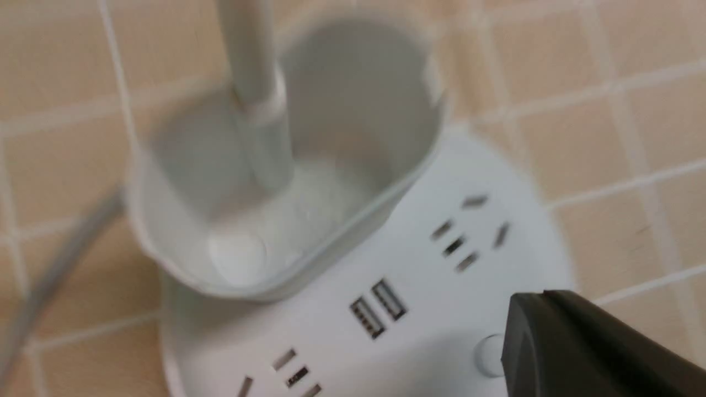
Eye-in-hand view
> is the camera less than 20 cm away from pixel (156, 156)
Yes
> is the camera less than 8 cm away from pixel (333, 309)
No
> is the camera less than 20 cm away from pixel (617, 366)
Yes
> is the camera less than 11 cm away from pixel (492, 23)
No
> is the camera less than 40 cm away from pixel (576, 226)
Yes
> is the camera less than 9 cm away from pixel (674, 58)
No
